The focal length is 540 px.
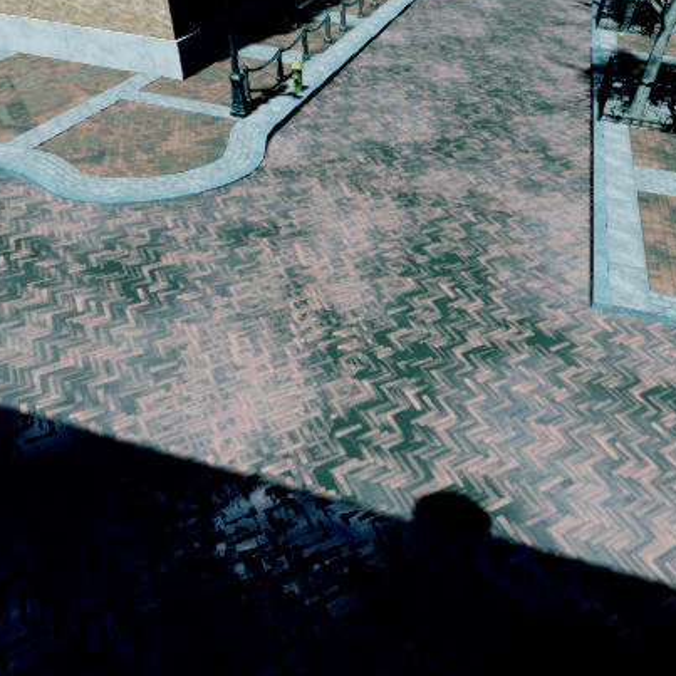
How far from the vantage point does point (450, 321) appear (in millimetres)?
8151

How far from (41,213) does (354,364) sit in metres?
6.69

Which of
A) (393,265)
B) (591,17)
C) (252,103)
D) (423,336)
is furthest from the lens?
(591,17)

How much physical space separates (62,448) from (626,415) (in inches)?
275

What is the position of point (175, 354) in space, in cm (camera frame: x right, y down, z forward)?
(-220, 26, 754)

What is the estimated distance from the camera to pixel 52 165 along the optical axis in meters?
11.4

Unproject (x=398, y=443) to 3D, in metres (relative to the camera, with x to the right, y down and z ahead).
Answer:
(0.75, 1.30, 6.40)

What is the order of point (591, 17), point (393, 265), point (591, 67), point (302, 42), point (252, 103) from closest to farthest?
1. point (393, 265)
2. point (252, 103)
3. point (302, 42)
4. point (591, 67)
5. point (591, 17)

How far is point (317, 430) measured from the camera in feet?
21.5

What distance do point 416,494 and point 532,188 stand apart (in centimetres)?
814

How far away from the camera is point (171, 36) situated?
1476 centimetres

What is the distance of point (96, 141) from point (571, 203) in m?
10.1

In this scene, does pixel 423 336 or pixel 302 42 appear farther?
pixel 302 42

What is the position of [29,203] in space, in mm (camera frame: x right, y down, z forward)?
(-5586, -2389, 10493)

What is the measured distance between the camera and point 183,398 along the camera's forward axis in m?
6.94

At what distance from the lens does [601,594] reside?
500 centimetres

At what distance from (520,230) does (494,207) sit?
3.05 ft

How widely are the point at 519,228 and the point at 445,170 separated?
2.62m

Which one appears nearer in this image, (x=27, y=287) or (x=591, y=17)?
(x=27, y=287)

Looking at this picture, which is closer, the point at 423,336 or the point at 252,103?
the point at 423,336

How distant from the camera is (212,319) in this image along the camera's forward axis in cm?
811

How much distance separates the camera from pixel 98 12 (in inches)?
593

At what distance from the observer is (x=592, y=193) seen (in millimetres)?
11113
